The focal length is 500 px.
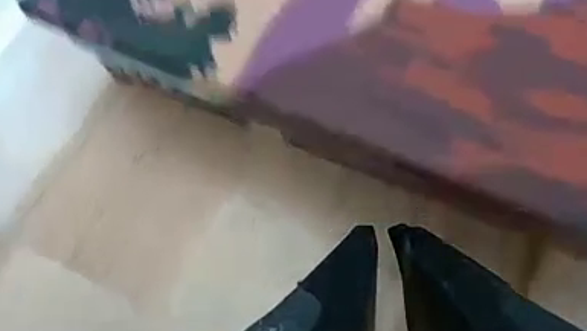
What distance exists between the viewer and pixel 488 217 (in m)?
0.115

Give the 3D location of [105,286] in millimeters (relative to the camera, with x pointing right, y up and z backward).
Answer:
(-46, -30, -125)

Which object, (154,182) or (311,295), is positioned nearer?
(311,295)

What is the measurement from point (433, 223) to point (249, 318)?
5.1cm

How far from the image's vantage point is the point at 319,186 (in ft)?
0.428

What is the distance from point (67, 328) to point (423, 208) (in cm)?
9.1

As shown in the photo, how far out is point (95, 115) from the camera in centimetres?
14.8

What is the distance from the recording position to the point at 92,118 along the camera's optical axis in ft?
0.483

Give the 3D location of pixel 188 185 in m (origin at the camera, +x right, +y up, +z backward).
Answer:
(-0.028, -0.005, -0.135)

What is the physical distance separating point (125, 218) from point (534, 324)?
4.07 inches

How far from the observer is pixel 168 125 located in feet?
0.471

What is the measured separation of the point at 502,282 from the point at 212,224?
3.00 inches

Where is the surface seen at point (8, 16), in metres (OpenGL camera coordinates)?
(-0.092, 0.049, -0.168)

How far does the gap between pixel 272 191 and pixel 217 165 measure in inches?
0.68

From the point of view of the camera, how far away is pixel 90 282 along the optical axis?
0.126 meters

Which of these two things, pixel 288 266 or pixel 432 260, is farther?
pixel 288 266

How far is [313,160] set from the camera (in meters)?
0.134

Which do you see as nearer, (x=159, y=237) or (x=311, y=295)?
(x=311, y=295)

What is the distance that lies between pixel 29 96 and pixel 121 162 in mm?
39

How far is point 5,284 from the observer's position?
12.8 cm

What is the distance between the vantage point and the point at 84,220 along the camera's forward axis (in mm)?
133
